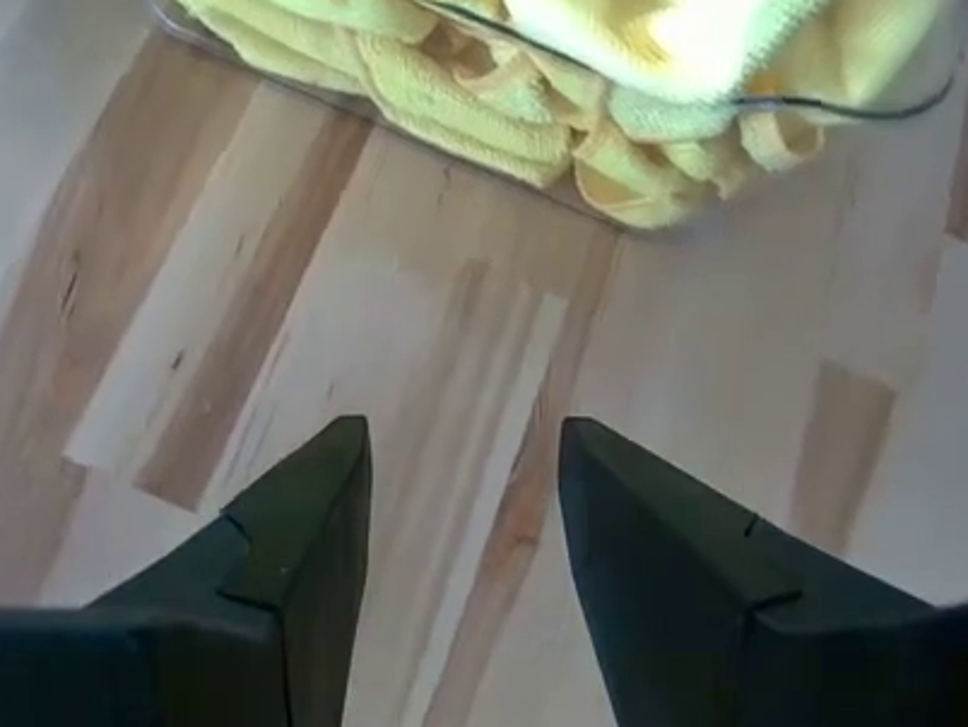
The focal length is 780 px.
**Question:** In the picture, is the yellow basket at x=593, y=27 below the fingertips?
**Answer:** no

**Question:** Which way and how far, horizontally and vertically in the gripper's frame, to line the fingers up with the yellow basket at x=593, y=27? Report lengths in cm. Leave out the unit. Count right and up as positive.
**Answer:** 3.5, 5.8

